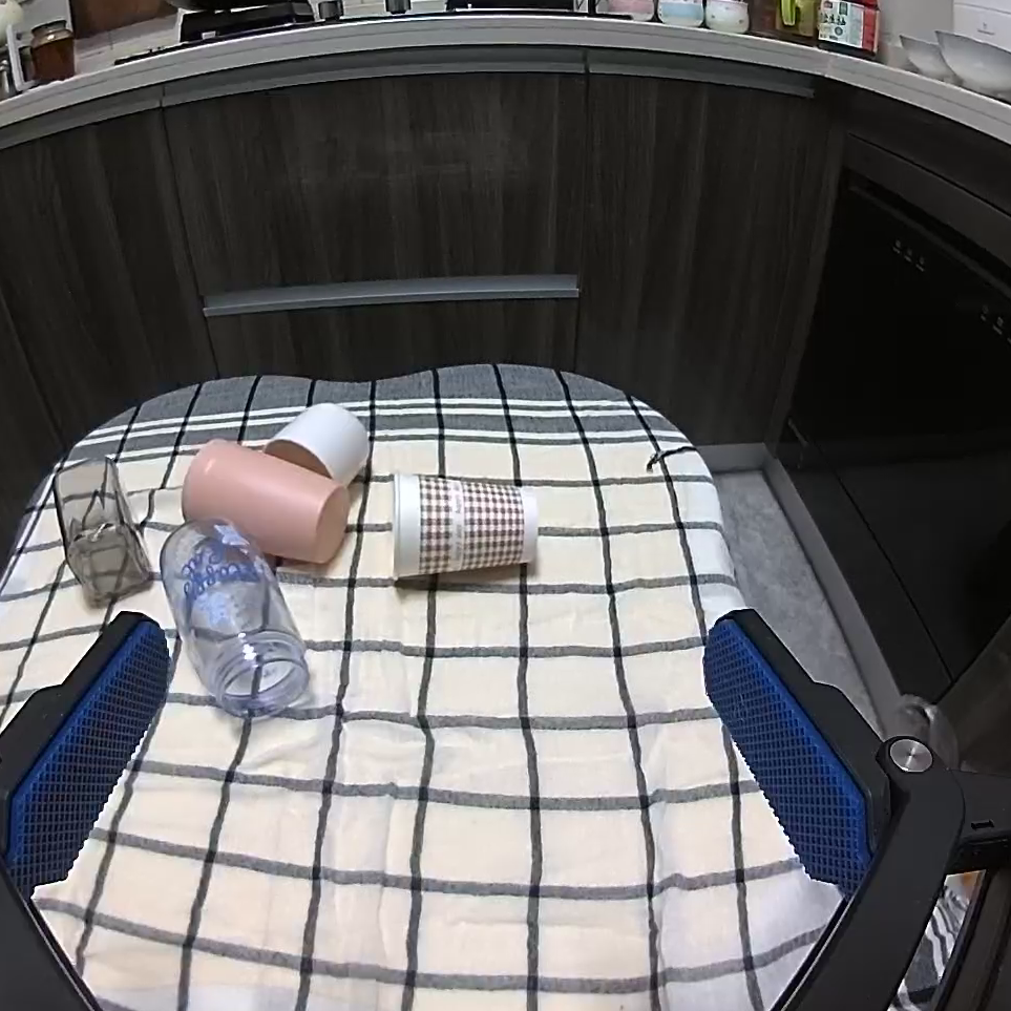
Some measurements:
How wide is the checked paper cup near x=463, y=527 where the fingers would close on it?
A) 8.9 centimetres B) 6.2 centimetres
B)
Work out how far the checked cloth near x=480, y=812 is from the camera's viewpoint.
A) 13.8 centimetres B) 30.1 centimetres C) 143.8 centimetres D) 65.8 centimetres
B)
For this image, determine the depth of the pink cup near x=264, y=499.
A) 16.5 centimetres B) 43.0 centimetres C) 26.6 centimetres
B)
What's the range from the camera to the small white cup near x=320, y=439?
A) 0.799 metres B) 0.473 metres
B)
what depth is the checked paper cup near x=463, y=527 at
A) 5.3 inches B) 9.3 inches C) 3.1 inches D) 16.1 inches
D)
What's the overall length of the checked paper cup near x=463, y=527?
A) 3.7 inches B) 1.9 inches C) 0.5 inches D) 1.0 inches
A)
